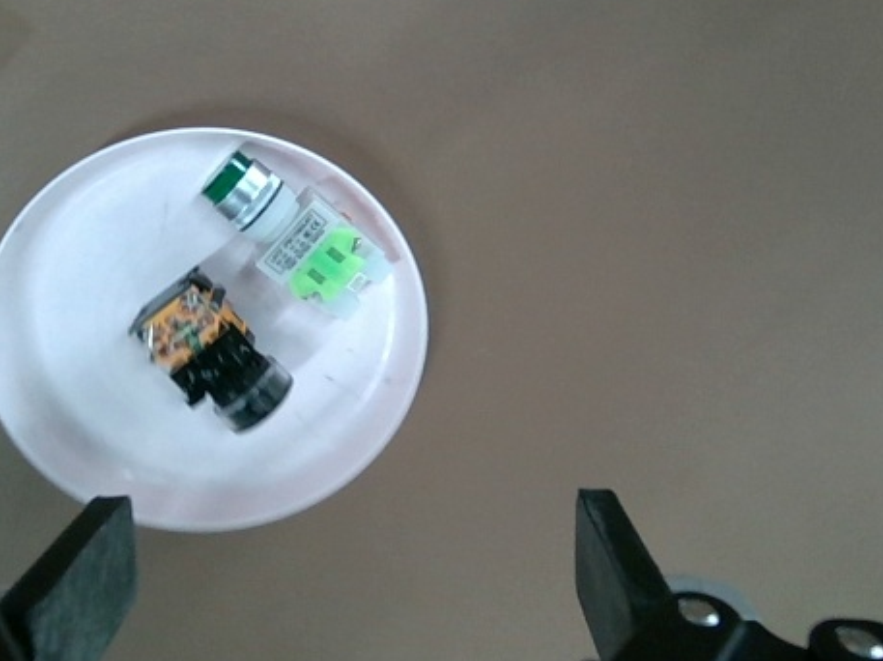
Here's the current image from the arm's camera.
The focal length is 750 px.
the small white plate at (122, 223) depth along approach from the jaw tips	0.155 meters
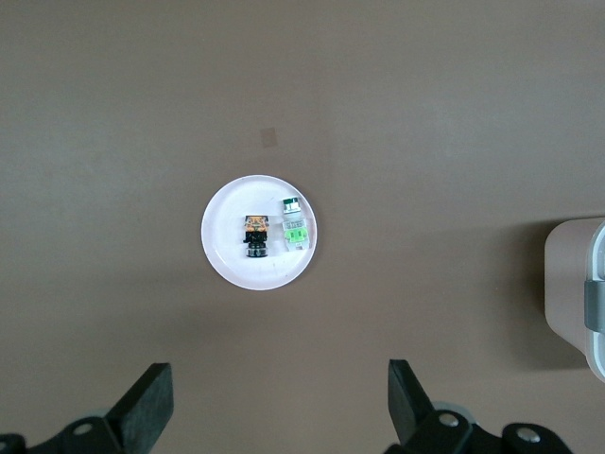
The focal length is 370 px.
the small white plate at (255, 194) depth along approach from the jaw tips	0.436 meters
